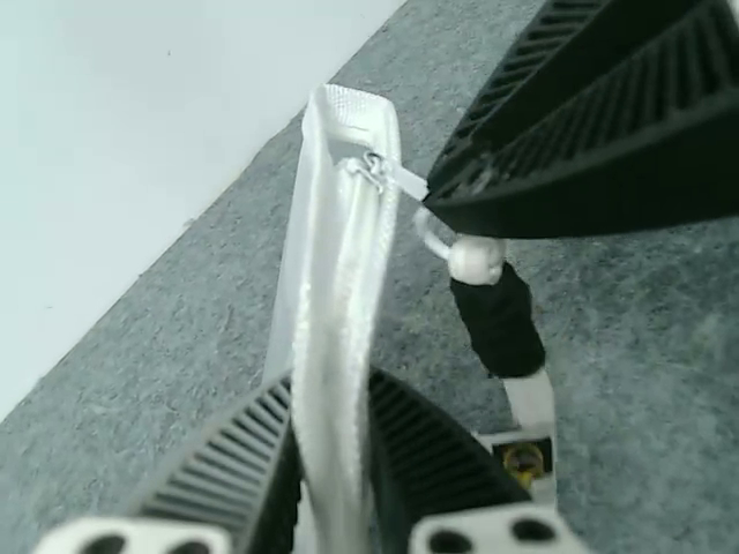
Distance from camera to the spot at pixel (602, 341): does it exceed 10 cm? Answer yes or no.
yes
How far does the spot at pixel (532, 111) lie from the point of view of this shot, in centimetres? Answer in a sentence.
The depth is 10.5 cm.
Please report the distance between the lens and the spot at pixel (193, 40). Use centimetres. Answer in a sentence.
It's about 48.6 cm away.
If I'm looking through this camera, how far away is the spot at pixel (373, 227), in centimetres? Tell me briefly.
Roughly 12.8 cm from the viewpoint.
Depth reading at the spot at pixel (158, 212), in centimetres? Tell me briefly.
About 51.0 cm.
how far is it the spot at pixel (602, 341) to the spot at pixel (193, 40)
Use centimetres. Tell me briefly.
44.4 cm
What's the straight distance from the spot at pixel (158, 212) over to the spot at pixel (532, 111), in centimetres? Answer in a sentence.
They're about 47.1 cm apart.
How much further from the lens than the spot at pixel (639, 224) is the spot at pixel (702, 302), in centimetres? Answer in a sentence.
It's 15.9 cm deeper.
